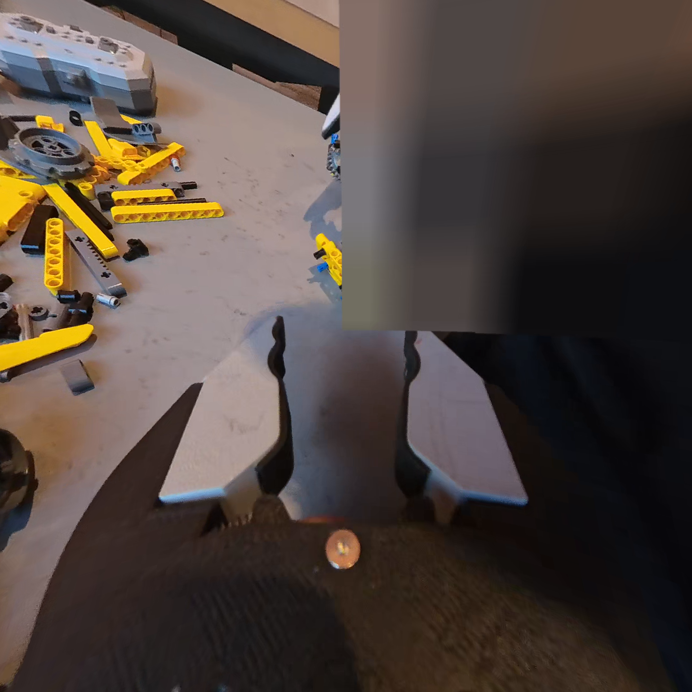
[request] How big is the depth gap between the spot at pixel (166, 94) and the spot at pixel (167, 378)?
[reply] 0.14 m.
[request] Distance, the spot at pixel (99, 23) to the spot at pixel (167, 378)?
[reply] 0.46 m.
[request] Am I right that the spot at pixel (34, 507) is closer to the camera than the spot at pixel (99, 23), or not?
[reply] Yes.
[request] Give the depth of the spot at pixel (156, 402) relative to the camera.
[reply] 0.15 m.
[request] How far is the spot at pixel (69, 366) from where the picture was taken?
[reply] 0.14 m.
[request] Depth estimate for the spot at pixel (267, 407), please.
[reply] 0.08 m.
